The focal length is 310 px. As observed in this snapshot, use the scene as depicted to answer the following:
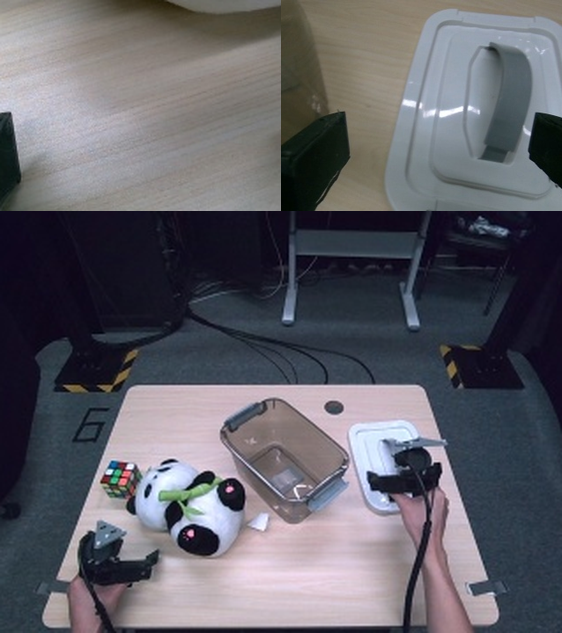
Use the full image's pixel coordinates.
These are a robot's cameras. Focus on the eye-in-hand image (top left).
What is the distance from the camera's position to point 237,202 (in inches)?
3.67

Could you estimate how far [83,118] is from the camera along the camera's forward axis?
0.106 m

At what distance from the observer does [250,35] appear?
12.2cm

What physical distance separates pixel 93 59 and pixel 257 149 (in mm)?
67

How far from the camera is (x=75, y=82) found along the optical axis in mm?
112

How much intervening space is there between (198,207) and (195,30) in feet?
0.226

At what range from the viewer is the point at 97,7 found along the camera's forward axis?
12.9cm

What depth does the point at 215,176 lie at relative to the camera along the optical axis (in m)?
0.097

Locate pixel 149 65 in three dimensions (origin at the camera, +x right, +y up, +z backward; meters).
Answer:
(0.003, 0.015, -0.116)

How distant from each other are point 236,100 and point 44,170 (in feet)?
0.230

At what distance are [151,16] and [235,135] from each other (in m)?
0.060

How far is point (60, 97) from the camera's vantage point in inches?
4.31

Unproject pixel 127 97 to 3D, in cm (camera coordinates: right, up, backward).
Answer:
(-0.5, 0.3, -10.9)

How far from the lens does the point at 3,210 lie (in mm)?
92

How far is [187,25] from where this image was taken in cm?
12.4

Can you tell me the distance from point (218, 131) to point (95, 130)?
0.138 feet

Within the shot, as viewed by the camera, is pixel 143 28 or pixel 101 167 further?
pixel 143 28

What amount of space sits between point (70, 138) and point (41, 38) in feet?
0.148

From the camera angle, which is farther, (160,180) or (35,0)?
(35,0)

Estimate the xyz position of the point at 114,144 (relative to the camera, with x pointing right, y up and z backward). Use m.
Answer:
(-0.009, -0.013, -0.102)

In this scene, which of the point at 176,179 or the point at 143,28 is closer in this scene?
the point at 176,179
